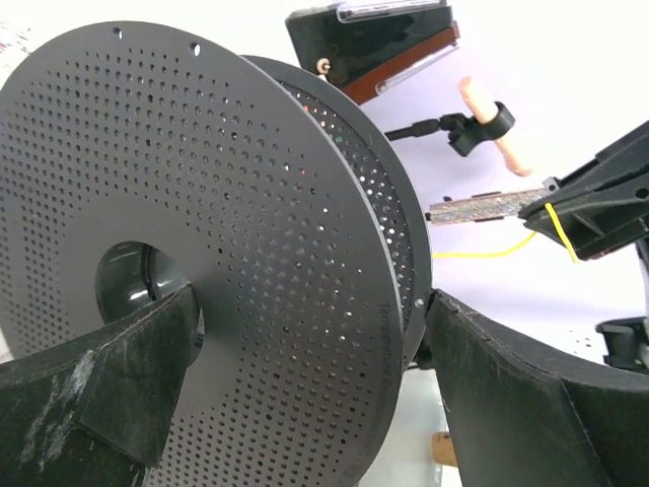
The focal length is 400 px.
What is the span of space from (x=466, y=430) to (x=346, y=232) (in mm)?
63

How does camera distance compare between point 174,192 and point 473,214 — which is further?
point 473,214

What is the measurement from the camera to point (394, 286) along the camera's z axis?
114 millimetres

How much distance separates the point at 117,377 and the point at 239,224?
54 millimetres

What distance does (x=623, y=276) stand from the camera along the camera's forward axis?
79.1cm

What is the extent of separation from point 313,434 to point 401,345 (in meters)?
0.051

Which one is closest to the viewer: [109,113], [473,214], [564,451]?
[564,451]

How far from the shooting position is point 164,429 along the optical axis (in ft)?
0.396

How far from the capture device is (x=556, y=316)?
0.876m

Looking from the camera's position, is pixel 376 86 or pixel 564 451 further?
pixel 376 86

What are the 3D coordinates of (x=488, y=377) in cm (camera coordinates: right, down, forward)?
(3.7, 3.0, 9.1)

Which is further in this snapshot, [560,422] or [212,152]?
[212,152]

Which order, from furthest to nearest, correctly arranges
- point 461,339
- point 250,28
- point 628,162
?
point 250,28
point 628,162
point 461,339

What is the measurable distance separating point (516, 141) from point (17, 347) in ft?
2.270

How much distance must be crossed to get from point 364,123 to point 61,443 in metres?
0.147

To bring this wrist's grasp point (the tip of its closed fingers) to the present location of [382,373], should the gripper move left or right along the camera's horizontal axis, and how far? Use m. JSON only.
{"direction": "right", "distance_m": 0.024}

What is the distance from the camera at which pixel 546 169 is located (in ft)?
2.492

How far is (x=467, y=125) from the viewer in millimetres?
627

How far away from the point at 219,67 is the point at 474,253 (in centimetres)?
84.1

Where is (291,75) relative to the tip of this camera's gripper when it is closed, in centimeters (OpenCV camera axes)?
(-0.9, -9.5, 2.6)

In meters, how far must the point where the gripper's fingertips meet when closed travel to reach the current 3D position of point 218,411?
0.056

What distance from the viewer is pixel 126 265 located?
0.526 ft

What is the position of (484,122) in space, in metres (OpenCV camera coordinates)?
(0.242, -0.194, 0.609)

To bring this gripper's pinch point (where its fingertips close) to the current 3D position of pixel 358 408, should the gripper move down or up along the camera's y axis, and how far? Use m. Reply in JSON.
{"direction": "down", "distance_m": 0.034}

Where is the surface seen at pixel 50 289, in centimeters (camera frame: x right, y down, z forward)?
(-11.4, 1.7, 16.2)

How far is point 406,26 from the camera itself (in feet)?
1.636

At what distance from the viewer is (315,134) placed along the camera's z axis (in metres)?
0.108
